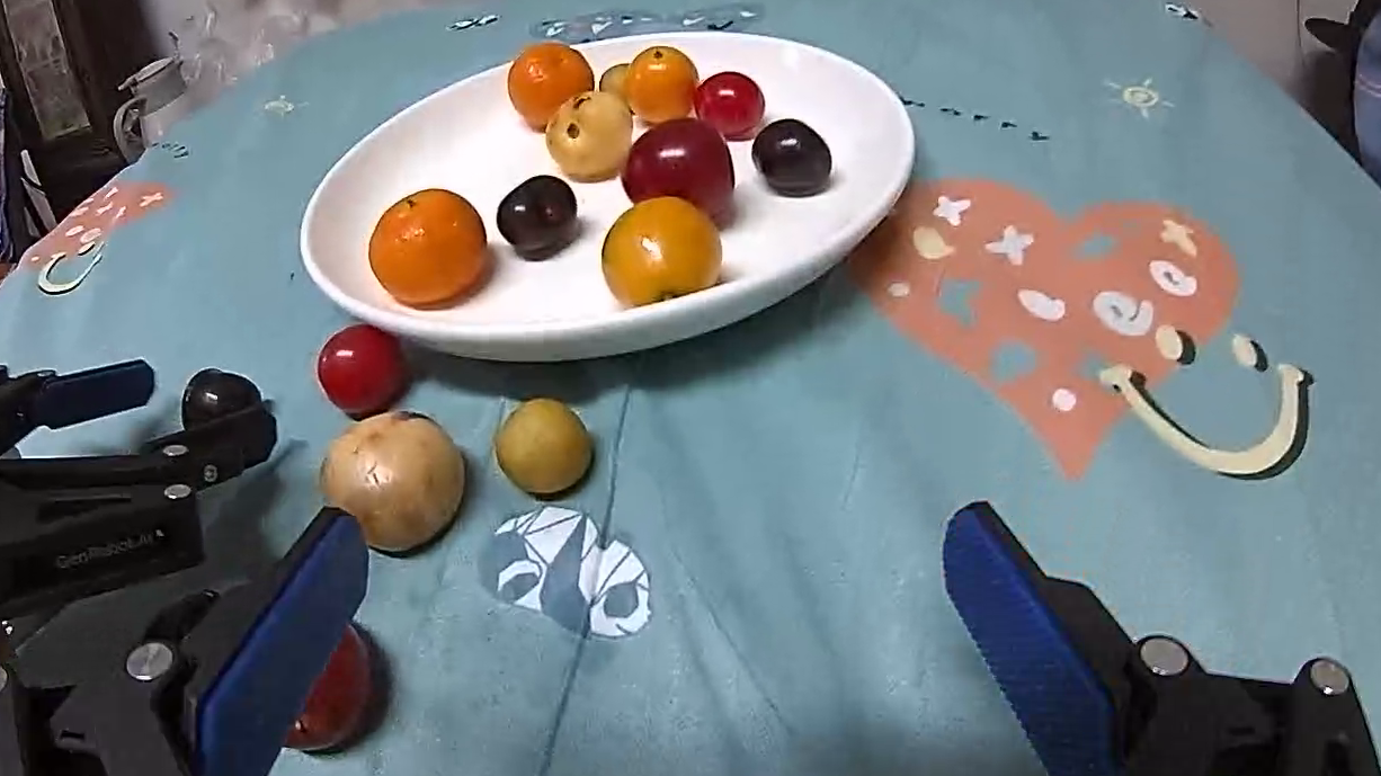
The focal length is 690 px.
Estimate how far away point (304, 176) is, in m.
0.374
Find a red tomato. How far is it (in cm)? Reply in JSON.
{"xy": [358, 364], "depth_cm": 21.0}
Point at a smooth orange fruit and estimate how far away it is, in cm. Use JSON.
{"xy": [427, 247], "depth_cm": 23.2}
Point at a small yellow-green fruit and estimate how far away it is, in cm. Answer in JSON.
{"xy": [540, 445], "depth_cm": 17.6}
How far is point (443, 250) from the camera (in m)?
0.233
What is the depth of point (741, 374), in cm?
20.7
